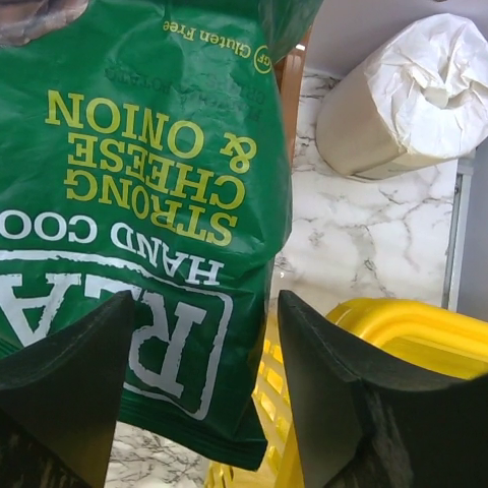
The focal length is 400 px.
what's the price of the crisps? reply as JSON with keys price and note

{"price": null, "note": "can't tell the price from the photo"}

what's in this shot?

A green packet of strong cheese & onion crisps is between two dark gripper fingers, with a yellow plastic basket and a white wrapped roll on a marble-patterned surface.

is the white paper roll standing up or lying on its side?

It looks to be standing upright, with its end facing up.

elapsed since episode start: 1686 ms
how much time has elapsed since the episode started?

1686 ms have elapsed since the episode started.

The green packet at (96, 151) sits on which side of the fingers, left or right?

left

